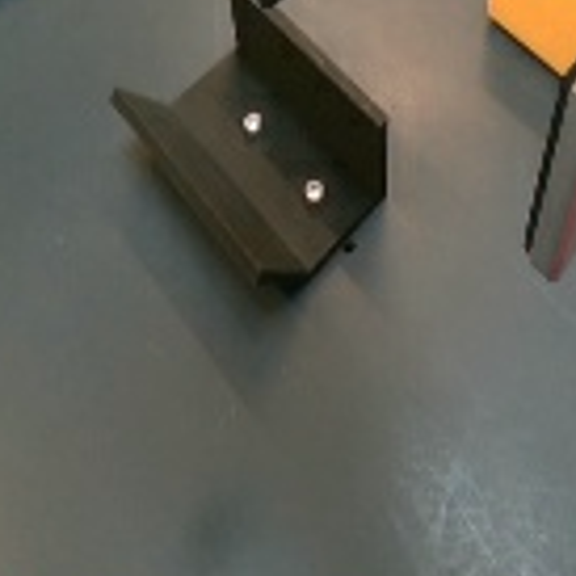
* **range to the fixture near (x=266, y=145):** 36.8 cm
* **estimated depth of the point at (x=182, y=489):** 30.6 cm
